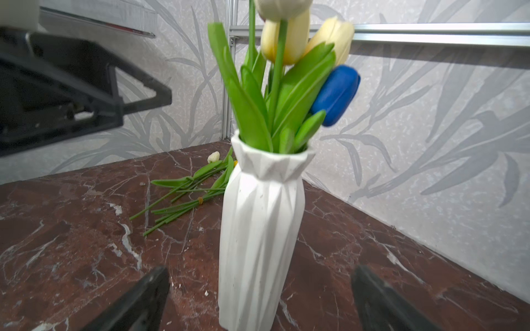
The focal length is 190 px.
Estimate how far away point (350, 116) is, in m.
0.514
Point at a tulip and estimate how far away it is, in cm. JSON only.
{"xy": [335, 31], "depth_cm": 13.5}
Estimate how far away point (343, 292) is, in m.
0.308
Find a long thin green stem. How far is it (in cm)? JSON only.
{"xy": [282, 36], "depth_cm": 11.8}
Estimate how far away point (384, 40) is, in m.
0.396
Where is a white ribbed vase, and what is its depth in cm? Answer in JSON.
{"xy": [264, 203], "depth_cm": 14.8}
